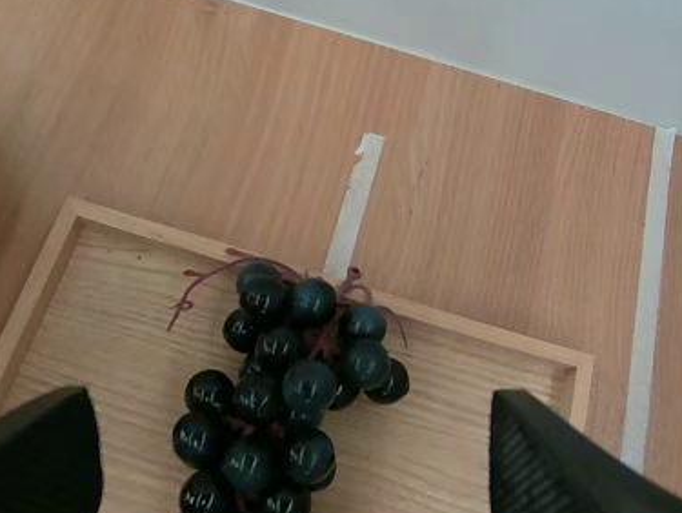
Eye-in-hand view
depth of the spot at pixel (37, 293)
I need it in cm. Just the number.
32.2
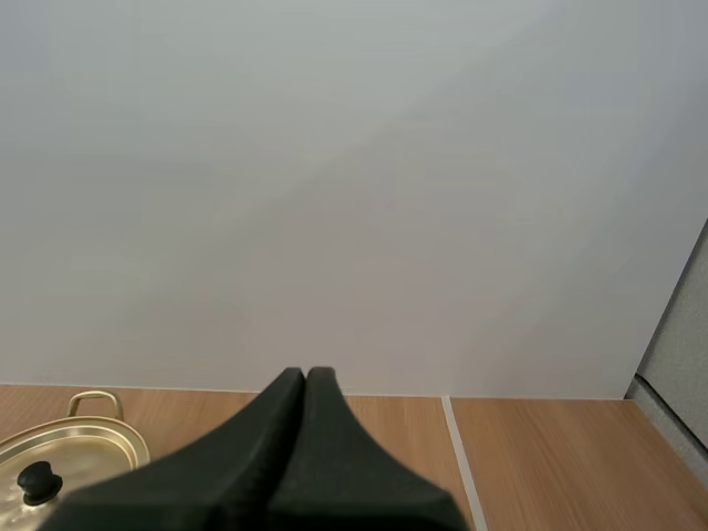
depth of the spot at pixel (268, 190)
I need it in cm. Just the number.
45.1
